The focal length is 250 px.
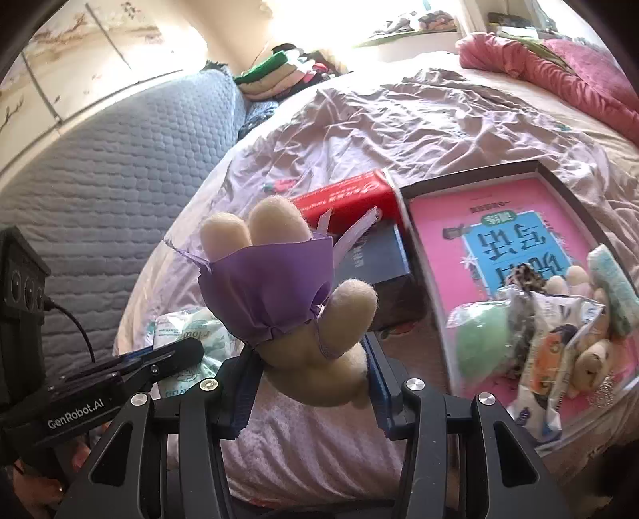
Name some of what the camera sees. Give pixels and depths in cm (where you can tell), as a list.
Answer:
- small bear [591,359]
- dark tray [471,175]: 25.2 cm
- purple dress [287,295]: 7.6 cm
- green pouch [479,339]: 13.2 cm

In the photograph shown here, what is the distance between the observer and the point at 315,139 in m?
0.571

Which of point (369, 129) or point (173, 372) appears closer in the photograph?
point (173, 372)

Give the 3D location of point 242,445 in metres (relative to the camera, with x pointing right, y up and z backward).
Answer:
(-0.073, -0.172, -0.195)

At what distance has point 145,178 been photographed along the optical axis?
64.3cm

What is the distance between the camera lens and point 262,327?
3.13 inches

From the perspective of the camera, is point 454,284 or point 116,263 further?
point 116,263

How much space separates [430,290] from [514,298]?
0.071 metres

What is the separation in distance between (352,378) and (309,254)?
5.5 cm

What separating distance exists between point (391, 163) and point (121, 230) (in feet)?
2.310

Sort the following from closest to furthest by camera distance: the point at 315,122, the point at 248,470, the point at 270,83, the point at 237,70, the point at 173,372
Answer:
the point at 173,372 < the point at 248,470 < the point at 315,122 < the point at 270,83 < the point at 237,70

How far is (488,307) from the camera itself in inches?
5.37

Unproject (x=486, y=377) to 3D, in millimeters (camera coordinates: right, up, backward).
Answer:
(123, -74, -133)

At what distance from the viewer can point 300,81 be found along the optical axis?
1409mm

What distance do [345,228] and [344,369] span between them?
171 mm

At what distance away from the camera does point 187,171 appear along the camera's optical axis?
0.824 meters

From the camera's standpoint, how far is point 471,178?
0.833ft

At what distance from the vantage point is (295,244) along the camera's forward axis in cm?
7.2
